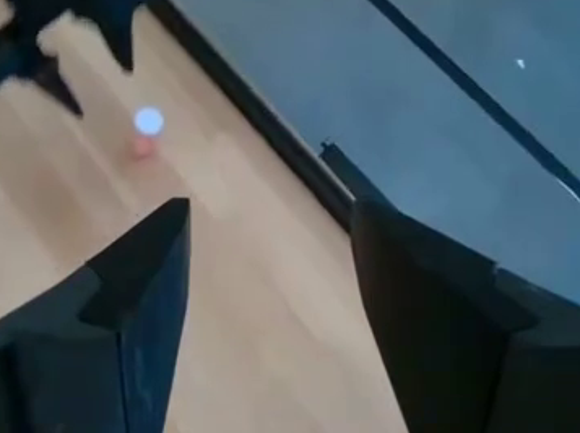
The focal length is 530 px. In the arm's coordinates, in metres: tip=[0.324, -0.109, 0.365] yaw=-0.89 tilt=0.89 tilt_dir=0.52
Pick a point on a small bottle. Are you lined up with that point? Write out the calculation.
Small bottle: at (148, 120)
Spot straight below the gripper: (139, 389)
Offset right in the image ≈ -0.011 m
Offset up in the image ≈ 0.216 m
Image right, in the arm's axes = (cos(yaw), sin(yaw)) = (cos(-0.89), sin(-0.89)) = (0.629, -0.777)
Image up, in the arm's axes = (-sin(yaw), cos(yaw)) = (0.777, 0.629)
Move = offset right · image right + offset up · image up = -0.011 · (0.629, -0.777) + 0.216 · (0.777, 0.629) = (0.161, 0.144) m
New position = tip + move = (0.324, -0.109) + (0.161, 0.144) = (0.485, 0.035) m
Distance to move = √(0.161² + 0.144²) = 0.216 m
Lined up (within 0.02 m)? 0.216 ≥ 0.02, so no
